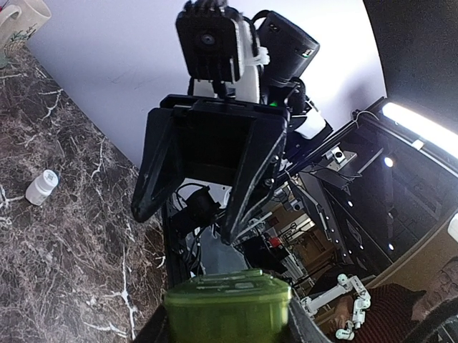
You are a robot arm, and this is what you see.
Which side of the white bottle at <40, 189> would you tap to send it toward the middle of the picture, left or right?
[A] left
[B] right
A
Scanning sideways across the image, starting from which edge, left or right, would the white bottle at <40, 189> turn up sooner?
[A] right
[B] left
B
